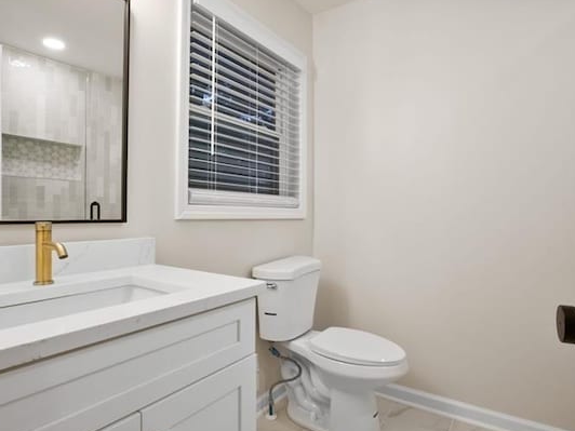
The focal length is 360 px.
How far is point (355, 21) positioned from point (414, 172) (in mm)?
1037

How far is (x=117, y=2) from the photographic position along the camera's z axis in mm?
1231

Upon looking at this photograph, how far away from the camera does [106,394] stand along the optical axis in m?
0.65

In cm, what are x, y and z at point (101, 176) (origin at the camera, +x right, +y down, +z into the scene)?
(-63, -13, 119)

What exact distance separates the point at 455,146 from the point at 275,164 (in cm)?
100

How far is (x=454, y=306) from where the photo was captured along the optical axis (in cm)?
194

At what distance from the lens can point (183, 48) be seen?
147 cm

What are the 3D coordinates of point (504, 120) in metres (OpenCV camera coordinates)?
(1.08, -0.47, 1.82)

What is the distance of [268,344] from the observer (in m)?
1.96

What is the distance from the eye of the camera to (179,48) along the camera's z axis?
1.46 m

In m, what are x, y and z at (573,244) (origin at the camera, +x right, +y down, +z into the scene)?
(1.31, 0.13, 1.68)

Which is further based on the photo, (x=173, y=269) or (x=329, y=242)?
(x=329, y=242)

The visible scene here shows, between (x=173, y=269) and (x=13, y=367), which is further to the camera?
(x=173, y=269)

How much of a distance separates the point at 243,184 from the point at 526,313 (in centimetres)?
154

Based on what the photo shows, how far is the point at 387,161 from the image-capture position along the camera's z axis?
213 centimetres

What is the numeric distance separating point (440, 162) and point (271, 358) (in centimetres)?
143

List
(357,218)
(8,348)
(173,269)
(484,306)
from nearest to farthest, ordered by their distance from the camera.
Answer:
(8,348), (173,269), (484,306), (357,218)

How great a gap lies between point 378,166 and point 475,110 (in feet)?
1.86

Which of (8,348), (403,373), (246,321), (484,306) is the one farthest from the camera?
(484,306)

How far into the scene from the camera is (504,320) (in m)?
1.82

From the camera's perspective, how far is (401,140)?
2.09 meters

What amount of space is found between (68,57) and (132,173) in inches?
16.1

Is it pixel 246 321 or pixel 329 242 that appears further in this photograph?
pixel 329 242
